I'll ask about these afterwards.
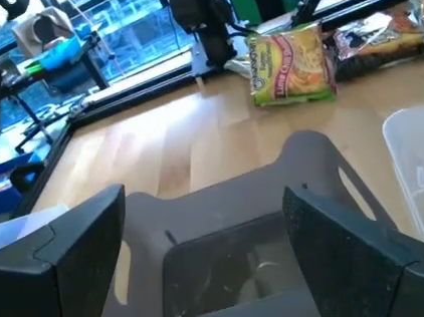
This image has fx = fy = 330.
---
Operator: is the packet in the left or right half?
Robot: right
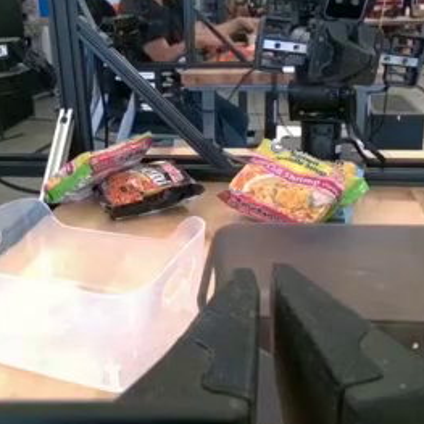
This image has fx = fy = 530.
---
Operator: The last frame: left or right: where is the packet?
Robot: left
